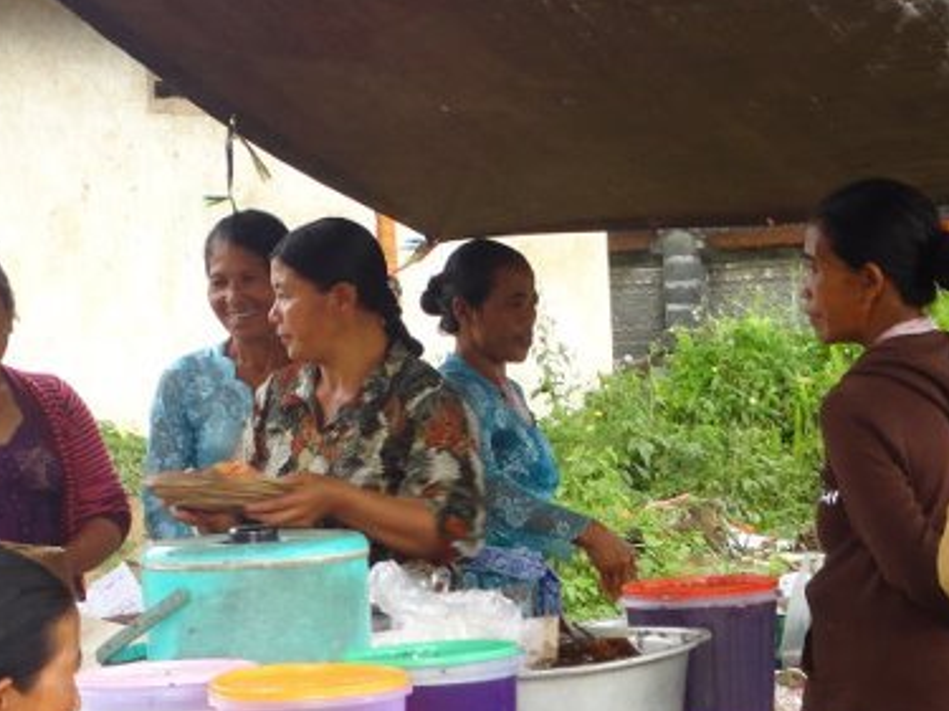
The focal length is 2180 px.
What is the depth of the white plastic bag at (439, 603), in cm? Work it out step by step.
Opposite edges: (369, 603), (519, 607)
Actual size ≈ 20.8 cm
Size in pixels = √((519 − 369)² + (607 − 603)²) = 150 px
Depth = focal length × actual size / size in pixels = 2180 × 20.8 / 150 = 302.3 cm
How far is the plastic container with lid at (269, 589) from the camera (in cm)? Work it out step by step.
Opposite edges: (143, 601), (369, 593)
Actual size ≈ 29.2 cm
Size in pixels = √((369 − 143)² + (601 − 593)²) = 226 px
Depth = focal length × actual size / size in pixels = 2180 × 29.2 / 226 = 281.7 cm
